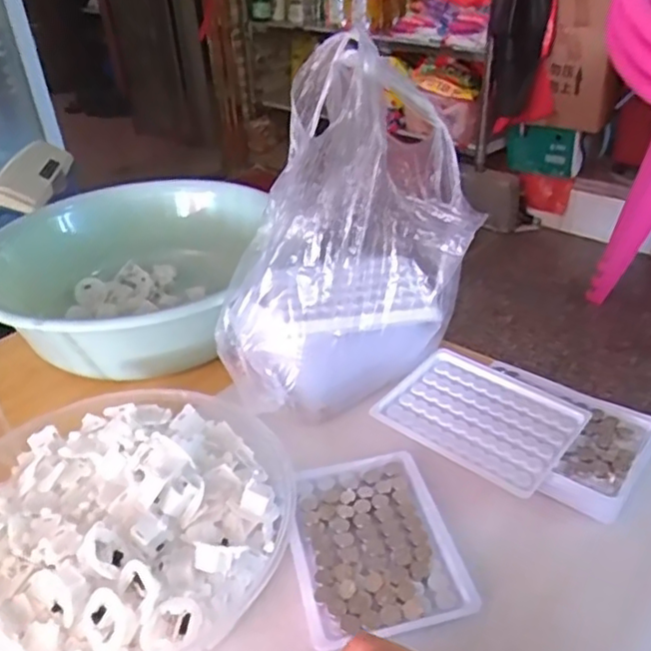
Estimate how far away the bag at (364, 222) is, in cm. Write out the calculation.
Endpoints: (375, 45), (259, 411)
Real size ≈ 28.2 cm
Size in the image = √((375 − 259)² + (411 − 45)²) = 384 px
Focal length ≈ 650 px
Depth = focal length × real size / size in the image = 650 × 28.2 / 384 = 47.7 cm
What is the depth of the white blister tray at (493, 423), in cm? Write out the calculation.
Endpoints: (406, 376), (561, 459)
Real size ≈ 12.8 cm
Size in the image = √((561 − 406)² + (459 − 376)²) = 176 px
Depth = focal length × real size / size in the image = 650 × 12.8 / 176 = 47.3 cm
